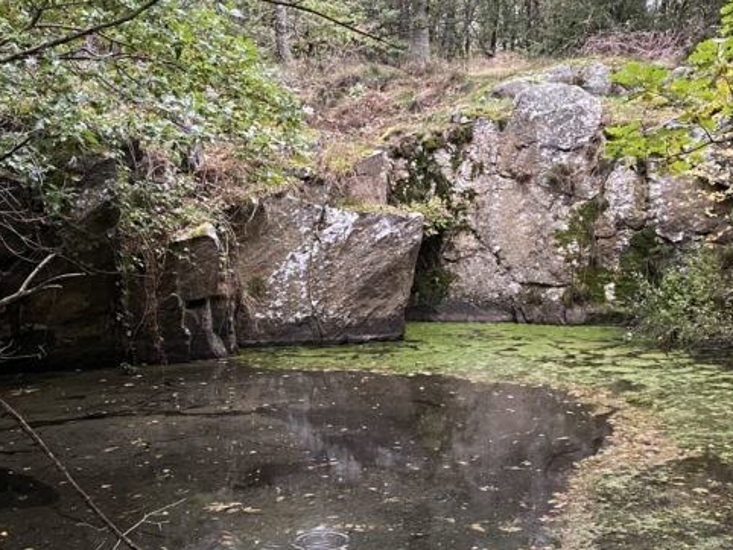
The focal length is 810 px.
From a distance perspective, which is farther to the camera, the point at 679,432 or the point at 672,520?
the point at 679,432

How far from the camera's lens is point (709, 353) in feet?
31.7

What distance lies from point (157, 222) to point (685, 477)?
19.4 feet

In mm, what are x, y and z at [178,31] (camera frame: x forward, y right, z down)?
(4068, -877, -1128)

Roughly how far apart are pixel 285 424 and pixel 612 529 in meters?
3.38

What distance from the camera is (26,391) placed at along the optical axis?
8.35 meters

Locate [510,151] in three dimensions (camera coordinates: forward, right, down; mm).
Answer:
(13034, 2281, -1903)

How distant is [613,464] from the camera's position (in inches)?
221

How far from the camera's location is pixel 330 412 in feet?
24.6

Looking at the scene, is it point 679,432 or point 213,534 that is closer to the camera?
point 213,534

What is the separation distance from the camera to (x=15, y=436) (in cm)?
667

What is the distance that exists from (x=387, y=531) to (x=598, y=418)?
2923mm

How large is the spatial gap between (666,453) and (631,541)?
166 cm

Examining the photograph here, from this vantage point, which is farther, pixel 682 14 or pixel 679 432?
pixel 682 14

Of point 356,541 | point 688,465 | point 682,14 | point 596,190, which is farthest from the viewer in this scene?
point 682,14

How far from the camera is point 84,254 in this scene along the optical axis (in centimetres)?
902

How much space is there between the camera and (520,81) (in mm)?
13881

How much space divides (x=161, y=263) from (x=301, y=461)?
14.1ft

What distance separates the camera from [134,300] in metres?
9.69

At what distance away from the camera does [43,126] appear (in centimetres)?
500

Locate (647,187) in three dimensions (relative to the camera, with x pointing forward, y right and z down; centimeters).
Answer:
(1192, 411, -124)

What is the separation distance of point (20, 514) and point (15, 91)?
2558 millimetres

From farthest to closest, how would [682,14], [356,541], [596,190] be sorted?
1. [682,14]
2. [596,190]
3. [356,541]
